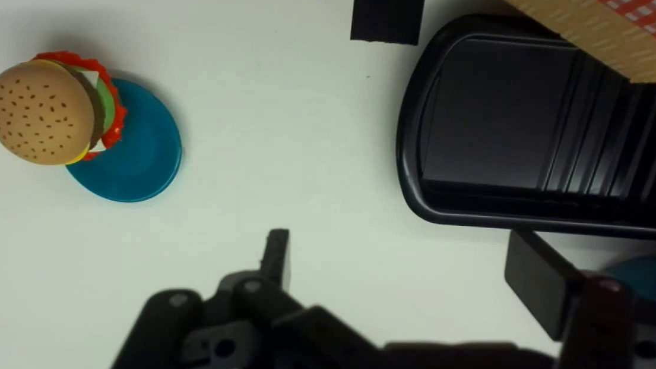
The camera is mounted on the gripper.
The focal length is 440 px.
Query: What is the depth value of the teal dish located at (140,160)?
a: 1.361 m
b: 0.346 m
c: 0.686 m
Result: b
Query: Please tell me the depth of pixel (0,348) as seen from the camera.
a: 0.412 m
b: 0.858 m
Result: a
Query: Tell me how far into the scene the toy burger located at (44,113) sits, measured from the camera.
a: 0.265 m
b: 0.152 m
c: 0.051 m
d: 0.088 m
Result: a
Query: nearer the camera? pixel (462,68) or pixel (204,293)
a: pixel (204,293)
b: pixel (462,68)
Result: b
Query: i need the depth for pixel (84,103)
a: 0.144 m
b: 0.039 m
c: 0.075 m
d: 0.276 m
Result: d
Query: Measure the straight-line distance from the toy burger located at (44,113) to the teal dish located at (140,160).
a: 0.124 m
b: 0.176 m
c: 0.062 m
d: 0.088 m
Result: d
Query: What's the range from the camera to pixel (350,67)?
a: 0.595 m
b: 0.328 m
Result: b
